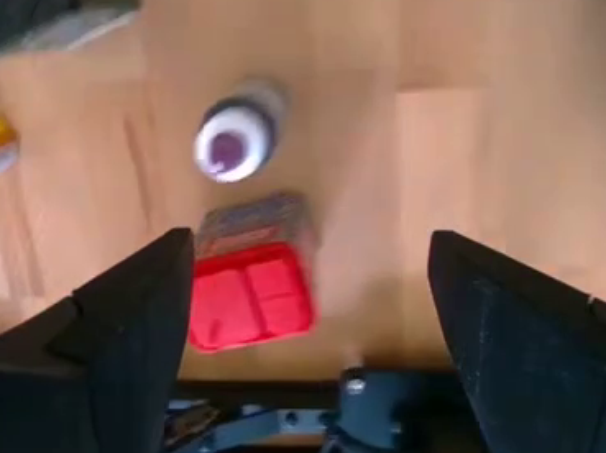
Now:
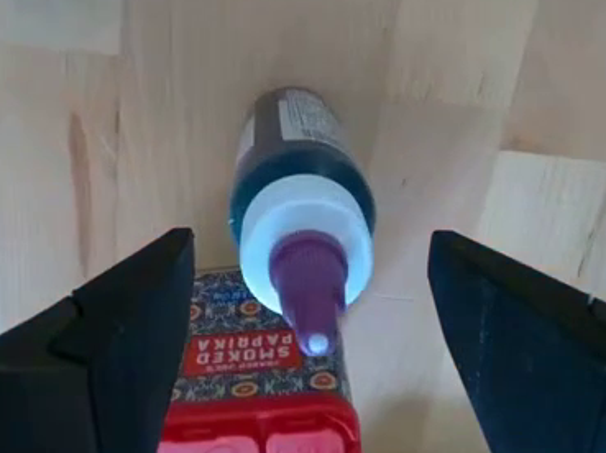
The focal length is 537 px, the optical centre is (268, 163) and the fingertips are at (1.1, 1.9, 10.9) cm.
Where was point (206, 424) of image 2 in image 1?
[213, 265]
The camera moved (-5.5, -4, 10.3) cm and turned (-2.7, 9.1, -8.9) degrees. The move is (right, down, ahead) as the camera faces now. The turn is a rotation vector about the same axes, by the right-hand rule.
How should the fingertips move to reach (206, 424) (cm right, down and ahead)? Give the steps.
In image 1: (213, 265)
Lens distortion: small
Without the rotation = (213, 265) rotated by (2.7, -9.1, 8.9) degrees = (112, 225)
Disparity in y = 225 - 424 = -199 px
Pixels from centre = 225 - 163 = 62 px
Depth = (focal length * move down - pixels from centre * move ahead) / disparity = (537 * (-4) - 62 * 10.3) / (-199) = (-2148 - 638.6) / (-199) = -2786.6 / (-199) = 14.0 cm
Right of the camera = (x - centre x) * depth / focal length = (206 - 268) * 14.0 / 537 = -1.6 cm
Down from the camera = (y - centre y) * depth / focal length = (424 - 163) * 14.0 / 537 = 6.8 cm
From the fingertips = (right, down, depth) - fingertips = (-1.6, 6.8, 14.0) - (1.1, 1.9, 10.9) = (-2.7, 4.9, 3.1) cm
Between the fingers? no
